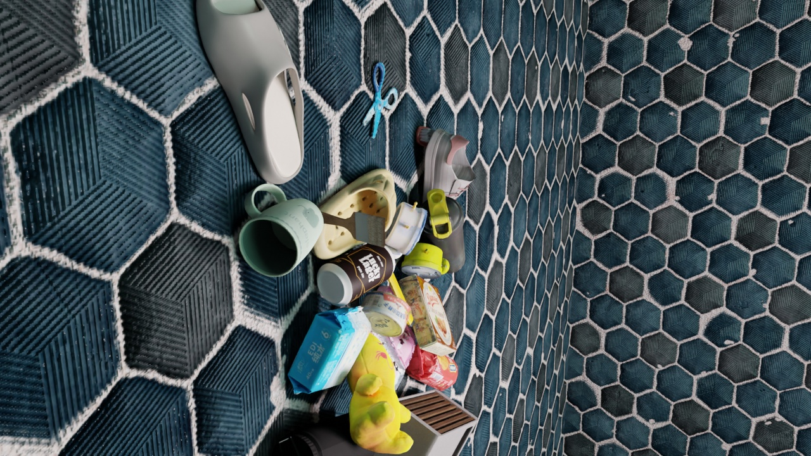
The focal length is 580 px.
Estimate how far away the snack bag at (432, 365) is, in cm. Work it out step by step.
Opposite edges: (410, 359), (456, 378)
Real size across the view ≈ 10.9 cm
Size in the image = √((456 - 410)² + (378 - 359)²) = 50 px
Distance from the camera = focal length × real size / size in the image = 580 × 10.9 / 50 = 126.4 cm
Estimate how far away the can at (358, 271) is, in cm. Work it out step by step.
Opposite edges: (320, 294), (393, 249)
Real size across the view ≈ 13.8 cm
Size in the image = √((393 - 320)² + (294 - 249)²) = 86 px
Distance from the camera = focal length × real size / size in the image = 580 × 13.8 / 86 = 93.1 cm
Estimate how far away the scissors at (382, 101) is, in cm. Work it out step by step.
Opposite edges: (384, 65), (370, 137)
Real size across the view ≈ 12.9 cm
Size in the image = √((384 - 370)² + (137 - 65)²) = 73 px
Distance from the camera = focal length × real size / size in the image = 580 × 12.9 / 73 = 102.5 cm
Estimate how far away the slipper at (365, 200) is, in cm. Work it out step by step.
Opposite edges: (313, 249), (397, 198)
Real size across the view ≈ 16.2 cm
Size in the image = √((397 - 313)² + (249 - 198)²) = 98 px
Distance from the camera = focal length × real size / size in the image = 580 × 16.2 / 98 = 95.9 cm
